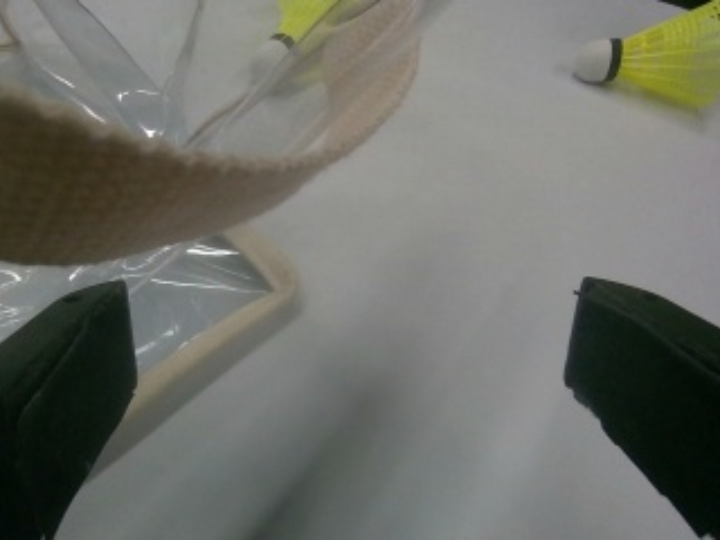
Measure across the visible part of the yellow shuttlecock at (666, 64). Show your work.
Physical span ≈ 5.1 cm
Edges: (654, 28), (679, 103)
Apparent span = sqrt((679 - 654)^2 + (103 - 28)^2) = 79 px
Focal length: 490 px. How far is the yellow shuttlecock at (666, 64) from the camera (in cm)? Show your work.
Distance = focal length * physical span / apparent span = 490 * 5.1 / 79 = 31.6 cm
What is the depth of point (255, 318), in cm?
16.1
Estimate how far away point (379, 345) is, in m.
0.171
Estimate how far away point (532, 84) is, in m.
0.319
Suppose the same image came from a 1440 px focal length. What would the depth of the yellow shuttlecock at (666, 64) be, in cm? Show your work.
Distance = focal length * physical span / apparent span = 1440 * 5.1 / 79 = 93.0 cm
